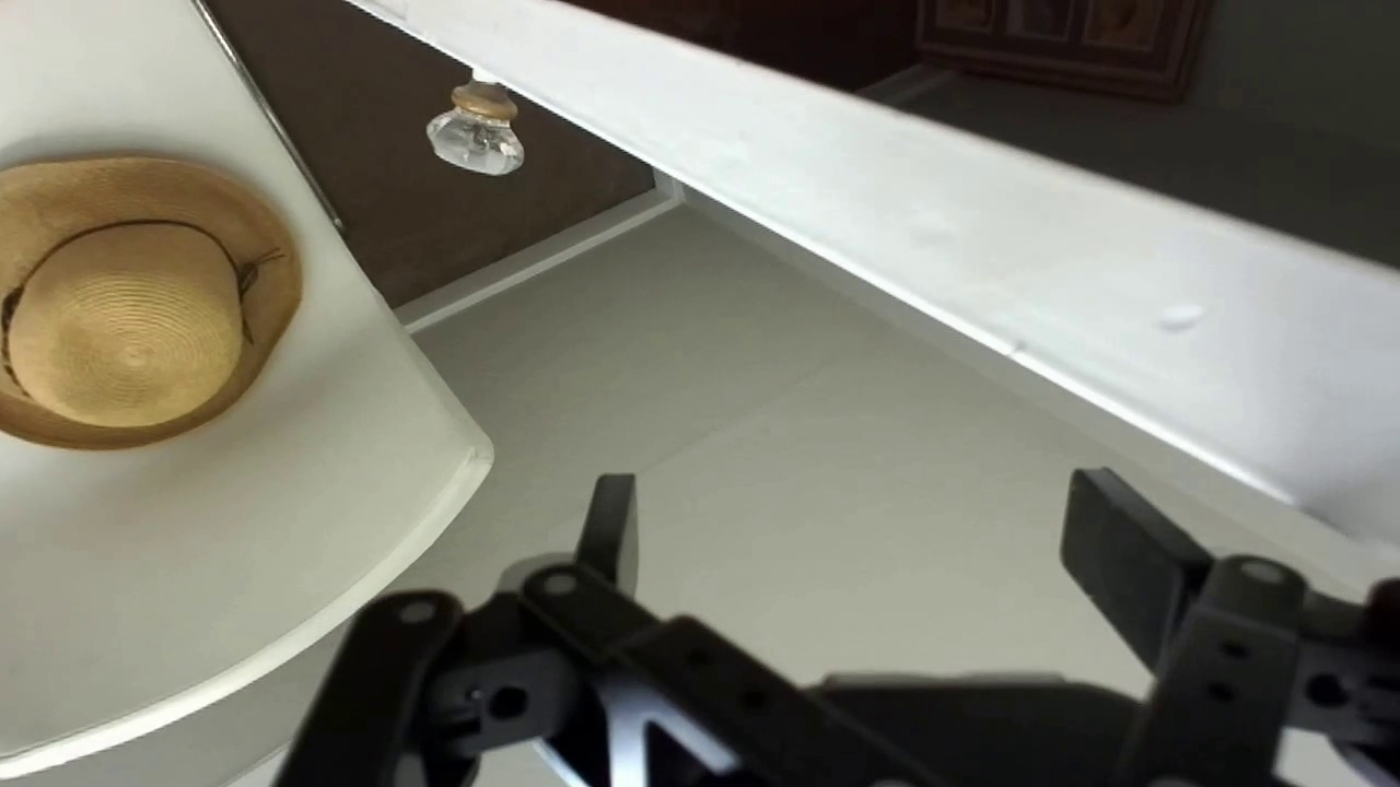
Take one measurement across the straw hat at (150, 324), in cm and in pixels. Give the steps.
Real size ≈ 27.5 cm
Endpoints: (150, 159), (150, 442)
Apparent size = 442 − 159 = 283 px
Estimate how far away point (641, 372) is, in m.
1.199
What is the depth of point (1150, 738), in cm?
7.6
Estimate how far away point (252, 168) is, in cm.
76.9
